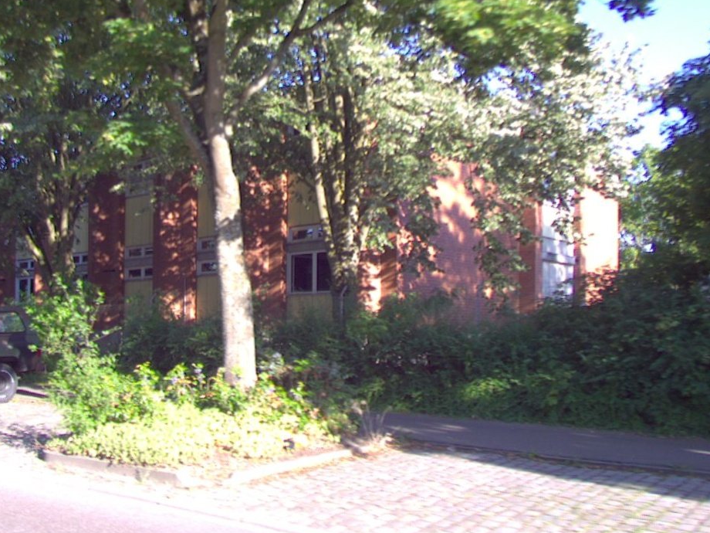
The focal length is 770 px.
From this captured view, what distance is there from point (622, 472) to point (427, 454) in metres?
2.21

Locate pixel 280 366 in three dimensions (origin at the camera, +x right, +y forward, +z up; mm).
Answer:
(-1005, 10212, -1298)

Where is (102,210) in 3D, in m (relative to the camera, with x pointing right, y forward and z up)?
(-11.27, 33.31, 2.48)

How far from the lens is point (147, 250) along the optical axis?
32.3 m

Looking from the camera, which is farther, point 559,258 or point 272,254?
point 559,258

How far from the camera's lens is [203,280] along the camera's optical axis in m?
29.9

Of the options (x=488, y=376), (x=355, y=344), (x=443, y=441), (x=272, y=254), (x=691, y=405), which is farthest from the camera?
(x=272, y=254)

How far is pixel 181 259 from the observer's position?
1192 inches

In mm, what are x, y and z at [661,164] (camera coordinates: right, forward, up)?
(4760, 13302, 1541)

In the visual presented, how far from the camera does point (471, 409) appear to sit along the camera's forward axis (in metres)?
12.8

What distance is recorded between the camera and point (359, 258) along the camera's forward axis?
19.3 m

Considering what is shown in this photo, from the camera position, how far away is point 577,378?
40.1 ft

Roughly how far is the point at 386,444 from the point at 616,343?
4.52 metres

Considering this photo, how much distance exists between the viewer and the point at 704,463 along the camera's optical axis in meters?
9.33

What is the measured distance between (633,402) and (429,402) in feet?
10.3

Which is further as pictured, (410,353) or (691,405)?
(410,353)

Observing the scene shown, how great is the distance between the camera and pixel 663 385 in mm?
11565

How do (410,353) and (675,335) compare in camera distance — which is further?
(410,353)

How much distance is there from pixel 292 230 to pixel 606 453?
737 inches

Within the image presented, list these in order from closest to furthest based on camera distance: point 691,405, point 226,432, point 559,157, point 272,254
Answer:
point 226,432
point 691,405
point 559,157
point 272,254

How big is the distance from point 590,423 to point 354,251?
860 centimetres

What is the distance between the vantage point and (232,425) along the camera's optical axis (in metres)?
8.73

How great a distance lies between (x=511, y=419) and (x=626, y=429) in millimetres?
1638
